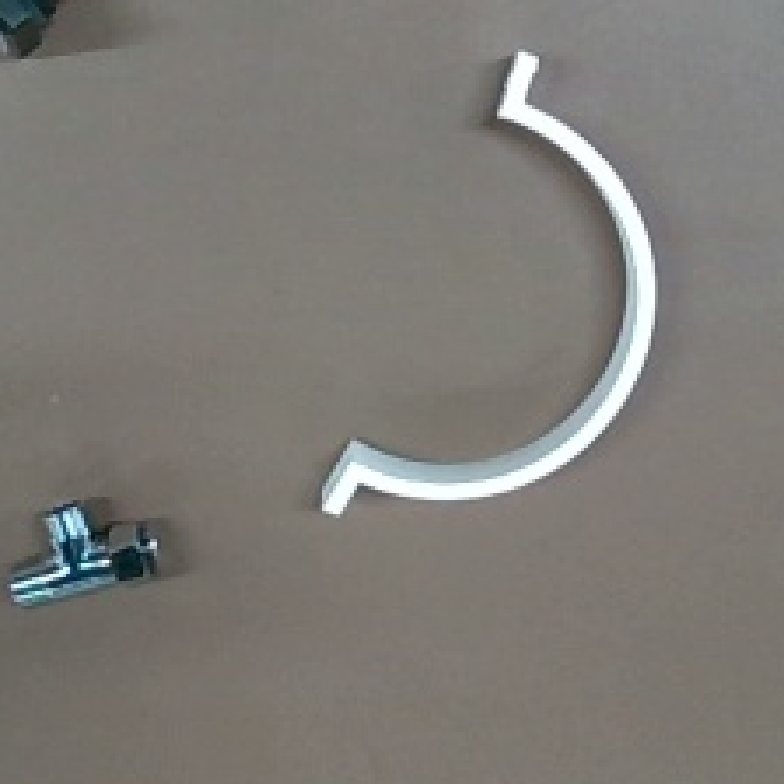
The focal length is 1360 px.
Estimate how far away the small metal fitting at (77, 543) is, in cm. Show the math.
Actual size ~ 3.6 cm
Endpoints: (69, 507), (89, 592)
Size in the image = sqrt((89 - 69)**2 + (592 - 507)**2) = 87 px
Distance = focal length * actual size / size in the image = 1360 * 3.6 / 87 = 56.3 cm
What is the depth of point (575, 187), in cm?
53.5
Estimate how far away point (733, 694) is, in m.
0.57
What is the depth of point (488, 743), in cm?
57.4
